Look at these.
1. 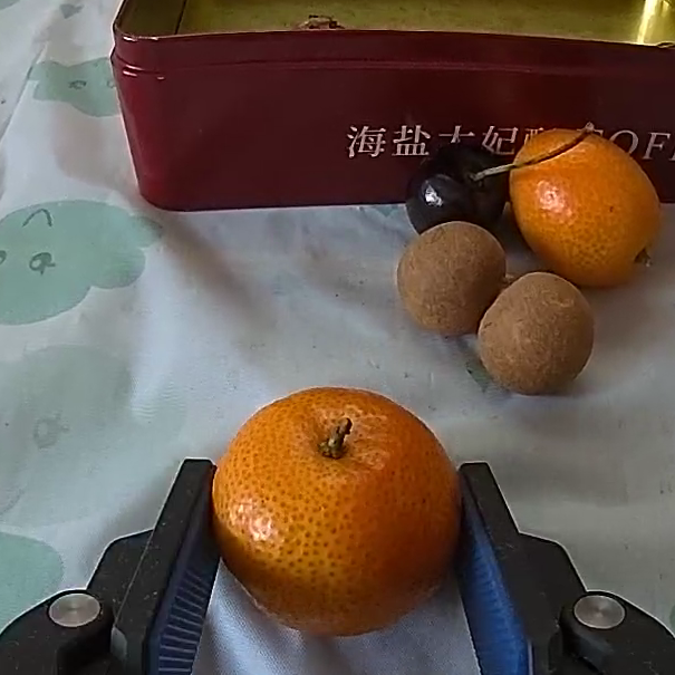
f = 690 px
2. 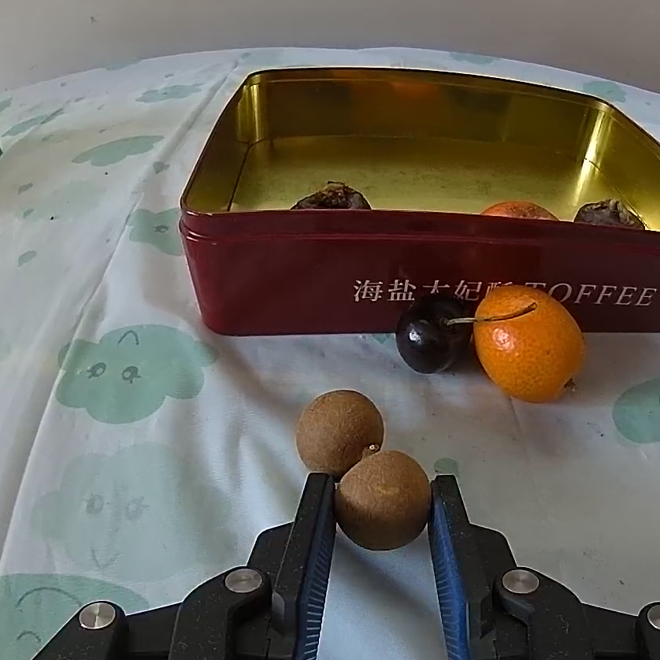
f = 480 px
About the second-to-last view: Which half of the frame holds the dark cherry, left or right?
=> Right
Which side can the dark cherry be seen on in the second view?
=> Right
